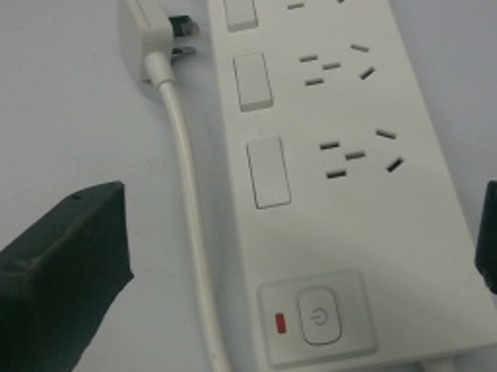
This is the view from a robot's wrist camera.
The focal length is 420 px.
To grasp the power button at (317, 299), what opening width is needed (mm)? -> 12 mm
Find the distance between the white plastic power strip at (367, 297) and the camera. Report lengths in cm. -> 14.7 cm
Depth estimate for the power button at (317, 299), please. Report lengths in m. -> 0.148 m
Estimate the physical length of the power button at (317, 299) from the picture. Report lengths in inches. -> 0.7 in
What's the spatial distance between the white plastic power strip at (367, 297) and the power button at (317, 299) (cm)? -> 1.8 cm
